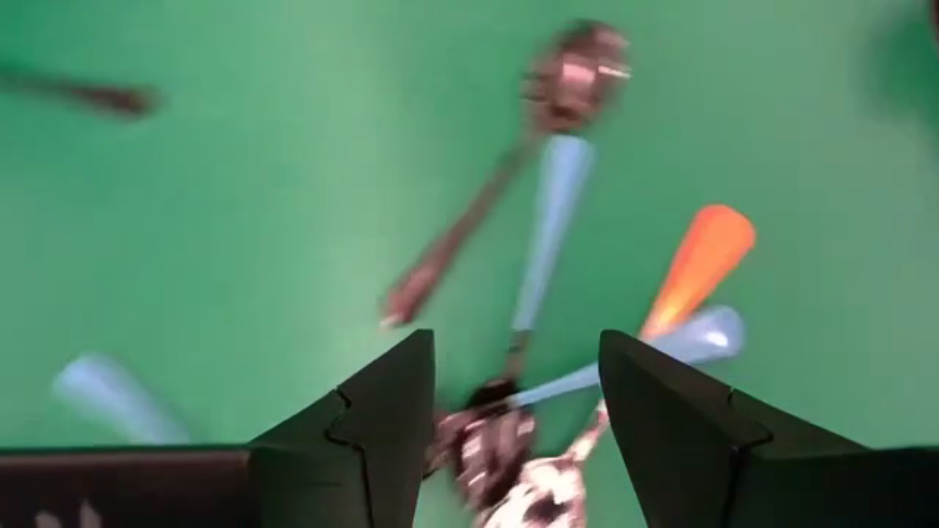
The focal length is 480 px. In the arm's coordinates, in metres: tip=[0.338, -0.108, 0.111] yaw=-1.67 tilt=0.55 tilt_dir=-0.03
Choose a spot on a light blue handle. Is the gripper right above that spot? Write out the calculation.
Light blue handle: pixel (565, 163)
Spot straight below the gripper: (508, 358)
Offset right in the image: about 0.030 m
Offset up in the image: about 0.092 m
Image right, in the arm's axes = (cos(yaw), sin(yaw)) = (cos(-1.67), sin(-1.67)) = (-0.099, -0.995)
Image up, in the arm's axes = (-sin(yaw), cos(yaw)) = (0.995, -0.099)
Move = offset right * image right + offset up * image up = 0.030 * (-0.099, -0.995) + 0.092 * (0.995, -0.099) = (0.089, -0.039) m
Target = tip + move = (0.338, -0.108) + (0.089, -0.039) = (0.427, -0.147) m
Length of the move = sqrt(0.089^2 + (-0.039)^2) = 0.097 m
Lined up (within 0.02 m)? 0.097 >= 0.02, so no
